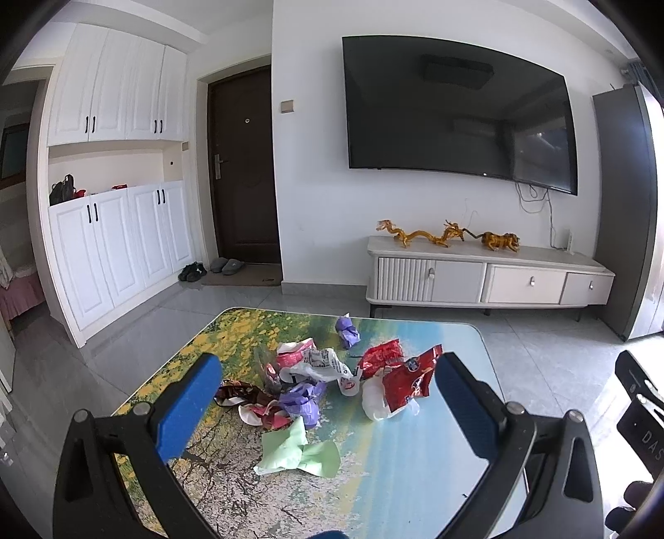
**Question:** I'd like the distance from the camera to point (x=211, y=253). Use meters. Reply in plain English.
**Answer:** Point (x=211, y=253) sits 2.39 m from the camera.

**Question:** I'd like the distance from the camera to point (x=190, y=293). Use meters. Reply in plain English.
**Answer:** Point (x=190, y=293) sits 1.88 m from the camera.

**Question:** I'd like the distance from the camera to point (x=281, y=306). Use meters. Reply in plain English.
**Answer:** Point (x=281, y=306) sits 1.60 m from the camera.

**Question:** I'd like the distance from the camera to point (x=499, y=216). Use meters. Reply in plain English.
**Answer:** Point (x=499, y=216) sits 1.27 m from the camera.

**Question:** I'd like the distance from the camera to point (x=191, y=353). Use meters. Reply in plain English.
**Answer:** Point (x=191, y=353) sits 0.43 m from the camera.

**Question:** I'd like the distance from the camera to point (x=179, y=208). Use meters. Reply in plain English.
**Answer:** Point (x=179, y=208) sits 2.01 m from the camera.

